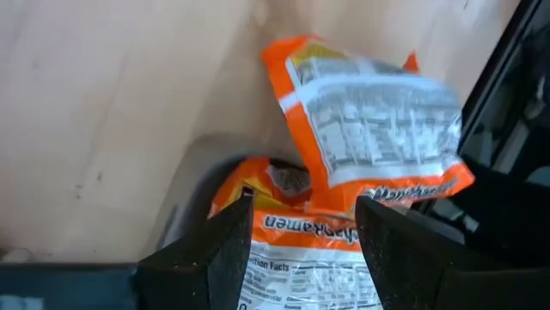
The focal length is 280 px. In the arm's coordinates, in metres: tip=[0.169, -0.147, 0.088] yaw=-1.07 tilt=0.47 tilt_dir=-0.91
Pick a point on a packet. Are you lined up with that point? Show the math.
Packet: pixel (375, 121)
Spot straight below the gripper: (253, 169)
Gap right in the picture ≈ 0.060 m
Gap up in the picture ≈ 0.026 m
Picture right, in the arm's axes = (cos(yaw), sin(yaw)) = (cos(-1.07), sin(-1.07)) = (0.480, -0.877)
Picture up, in the arm's axes = (-sin(yaw), cos(yaw)) = (0.877, 0.480)
Move = gap right · picture right + gap up · picture up = 0.060 · (0.480, -0.877) + 0.026 · (0.877, 0.480) = (0.052, -0.040) m
Target = tip + move = (0.169, -0.147) + (0.052, -0.040) = (0.221, -0.187) m
Distance to move = √(0.052² + (-0.040)²) = 0.066 m
Lined up (within 0.02 m)? 0.066 ≥ 0.02, so no
